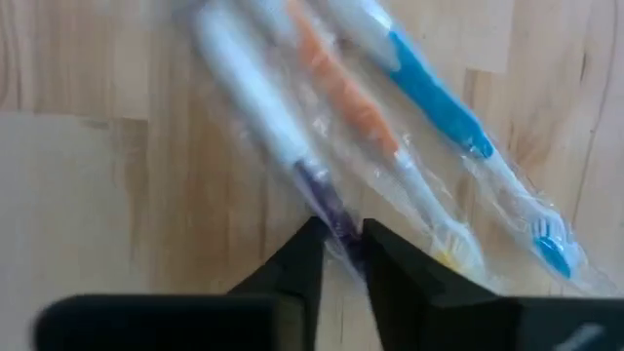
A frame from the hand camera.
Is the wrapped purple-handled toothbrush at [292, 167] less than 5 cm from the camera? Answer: no
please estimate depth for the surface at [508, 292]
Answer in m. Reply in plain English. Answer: Along the camera's viewing axis, the surface at [508, 292] is 0.132 m out.
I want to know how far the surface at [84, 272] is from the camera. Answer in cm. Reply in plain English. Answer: From the viewpoint of this photo, the surface at [84, 272] is 8.6 cm away.
